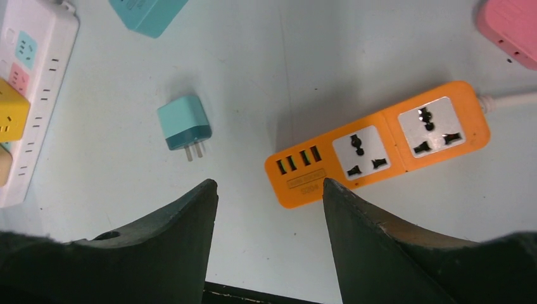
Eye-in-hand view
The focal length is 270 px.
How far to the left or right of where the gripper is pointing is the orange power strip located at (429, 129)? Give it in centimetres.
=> Centering the tool tip on the orange power strip located at (429, 129) calls for a sideways translation of 10.9 cm to the right.
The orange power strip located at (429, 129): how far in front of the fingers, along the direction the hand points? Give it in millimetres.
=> Projected onto the approach axis, the distance from the fingertips to the orange power strip located at (429, 129) comes to 49 mm.
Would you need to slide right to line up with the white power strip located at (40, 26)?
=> no
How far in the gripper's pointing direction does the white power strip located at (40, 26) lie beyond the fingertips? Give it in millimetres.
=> The forward offset of the white power strip located at (40, 26) from the gripper's fingertips along the approach axis is 222 mm.
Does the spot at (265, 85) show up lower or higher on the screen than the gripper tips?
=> In the camera image, the spot at (265, 85) appears higher than the gripper tips.
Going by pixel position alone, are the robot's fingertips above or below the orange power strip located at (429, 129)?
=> In the picture, the robot's fingertips are below the orange power strip located at (429, 129).
